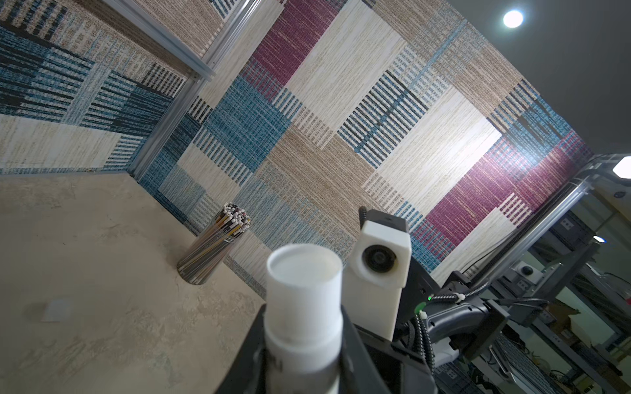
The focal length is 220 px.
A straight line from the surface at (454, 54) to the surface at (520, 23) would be 16.7 centimeters long.
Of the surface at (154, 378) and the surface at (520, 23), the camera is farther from the surface at (520, 23).
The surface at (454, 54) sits 61.0 centimeters from the camera.
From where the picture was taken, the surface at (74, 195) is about 48.0 centimeters away.
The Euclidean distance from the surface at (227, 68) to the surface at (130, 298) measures 60.4 centimeters.
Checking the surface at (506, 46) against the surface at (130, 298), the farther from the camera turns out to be the surface at (506, 46).
